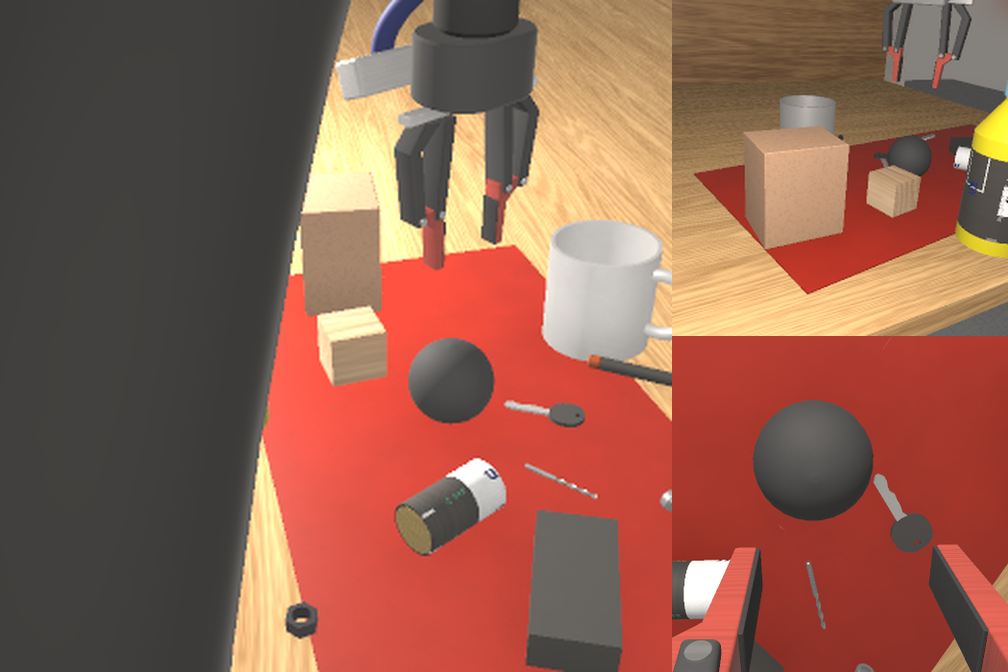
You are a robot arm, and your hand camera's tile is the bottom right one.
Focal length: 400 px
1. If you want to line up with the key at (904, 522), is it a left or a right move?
Right
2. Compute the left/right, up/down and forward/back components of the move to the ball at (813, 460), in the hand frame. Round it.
Left 0.01 m / up 0.01 m / forward 0.07 m
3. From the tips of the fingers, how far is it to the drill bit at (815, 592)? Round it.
0.15 m
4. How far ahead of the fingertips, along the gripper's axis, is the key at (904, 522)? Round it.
0.12 m
